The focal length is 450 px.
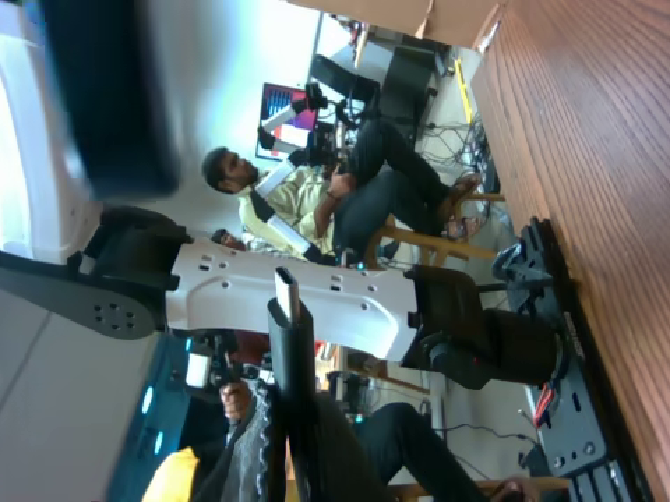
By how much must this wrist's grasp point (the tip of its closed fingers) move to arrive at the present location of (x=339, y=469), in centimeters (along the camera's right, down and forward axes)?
(0.6, -0.4, -3.2)

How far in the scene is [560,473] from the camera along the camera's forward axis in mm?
382

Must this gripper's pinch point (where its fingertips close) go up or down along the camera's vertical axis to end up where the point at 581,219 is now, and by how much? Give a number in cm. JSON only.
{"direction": "up", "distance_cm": 6.4}

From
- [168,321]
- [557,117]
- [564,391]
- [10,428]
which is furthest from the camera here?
[10,428]

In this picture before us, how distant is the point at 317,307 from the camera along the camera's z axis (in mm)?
363

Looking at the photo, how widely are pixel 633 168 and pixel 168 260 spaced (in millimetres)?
392

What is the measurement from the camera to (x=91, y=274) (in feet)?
1.068

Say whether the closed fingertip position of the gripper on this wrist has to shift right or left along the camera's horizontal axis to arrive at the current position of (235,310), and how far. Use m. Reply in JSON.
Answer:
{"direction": "left", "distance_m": 0.073}

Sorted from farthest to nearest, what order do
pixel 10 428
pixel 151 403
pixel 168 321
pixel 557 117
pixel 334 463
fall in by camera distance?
pixel 151 403
pixel 10 428
pixel 557 117
pixel 168 321
pixel 334 463

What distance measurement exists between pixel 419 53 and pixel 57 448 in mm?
4812

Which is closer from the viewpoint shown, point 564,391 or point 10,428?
point 564,391

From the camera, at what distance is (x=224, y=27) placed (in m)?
3.964

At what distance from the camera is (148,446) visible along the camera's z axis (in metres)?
4.532

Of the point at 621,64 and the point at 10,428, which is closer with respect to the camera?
the point at 621,64

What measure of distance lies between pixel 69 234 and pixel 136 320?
0.256 ft

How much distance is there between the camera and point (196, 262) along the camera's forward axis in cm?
35.5

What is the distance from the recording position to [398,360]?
1.233 ft

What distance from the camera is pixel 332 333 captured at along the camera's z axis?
37.3 centimetres

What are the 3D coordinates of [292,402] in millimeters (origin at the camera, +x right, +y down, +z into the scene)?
(-8, 28, 84)

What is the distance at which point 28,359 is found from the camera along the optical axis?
3745mm

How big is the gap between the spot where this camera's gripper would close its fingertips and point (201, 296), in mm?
266

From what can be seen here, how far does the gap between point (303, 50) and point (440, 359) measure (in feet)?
13.696

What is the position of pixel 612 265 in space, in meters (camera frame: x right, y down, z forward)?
(0.233, 0.012, 0.394)

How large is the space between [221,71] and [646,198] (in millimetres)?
4383

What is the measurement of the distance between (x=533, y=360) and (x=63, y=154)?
1.276ft

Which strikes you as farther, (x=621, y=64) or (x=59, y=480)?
(x=59, y=480)

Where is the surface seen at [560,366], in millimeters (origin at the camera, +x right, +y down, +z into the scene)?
(191, 98, 395)
